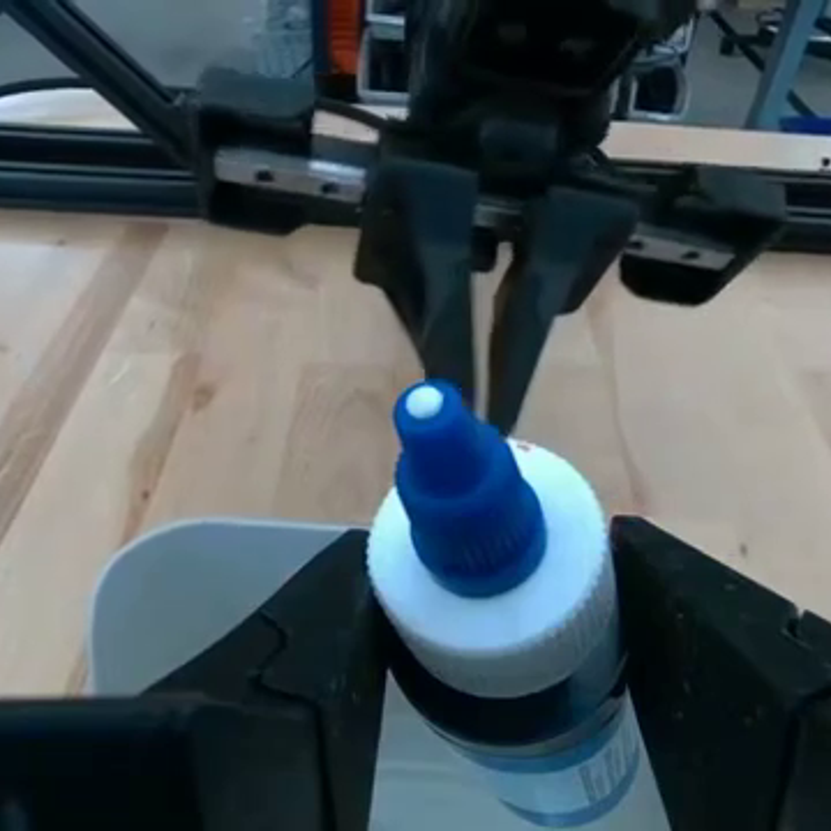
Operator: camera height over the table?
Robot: approx. 0.222 meters
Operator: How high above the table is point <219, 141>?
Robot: approx. 0.125 meters
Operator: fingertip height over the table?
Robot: approx. 0.134 meters
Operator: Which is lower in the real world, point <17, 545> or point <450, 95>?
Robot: point <17, 545>
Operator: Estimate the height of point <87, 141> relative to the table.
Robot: approx. 0.021 meters
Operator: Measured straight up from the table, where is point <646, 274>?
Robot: approx. 0.078 meters
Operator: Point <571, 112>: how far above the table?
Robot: approx. 0.136 meters
